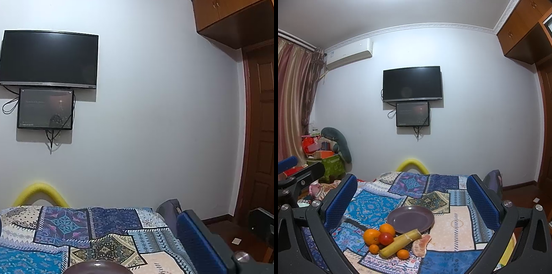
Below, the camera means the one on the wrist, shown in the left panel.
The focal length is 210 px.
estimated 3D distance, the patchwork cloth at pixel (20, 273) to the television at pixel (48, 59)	1.36 m.
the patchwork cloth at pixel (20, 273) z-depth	0.39 m.
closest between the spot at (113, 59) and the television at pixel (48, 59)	The television at pixel (48, 59).
